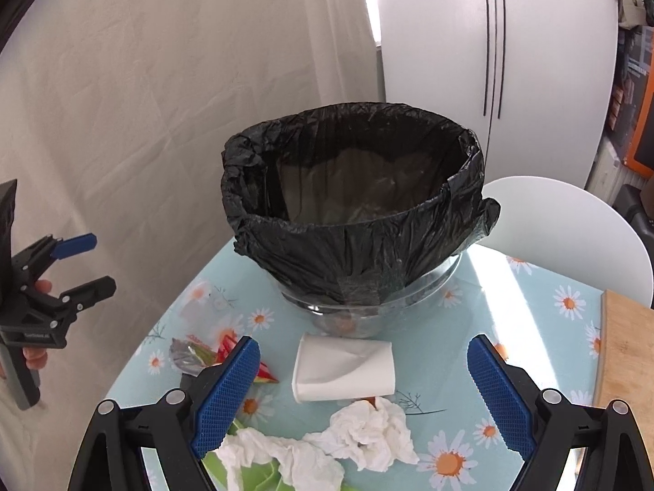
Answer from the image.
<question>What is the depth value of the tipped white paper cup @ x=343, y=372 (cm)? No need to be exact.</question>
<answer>23 cm</answer>
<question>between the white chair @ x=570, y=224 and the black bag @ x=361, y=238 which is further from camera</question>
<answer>the white chair</answer>
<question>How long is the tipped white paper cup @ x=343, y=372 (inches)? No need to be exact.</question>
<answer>3 in</answer>
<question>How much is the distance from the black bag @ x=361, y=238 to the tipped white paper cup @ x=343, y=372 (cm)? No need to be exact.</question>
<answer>13 cm</answer>
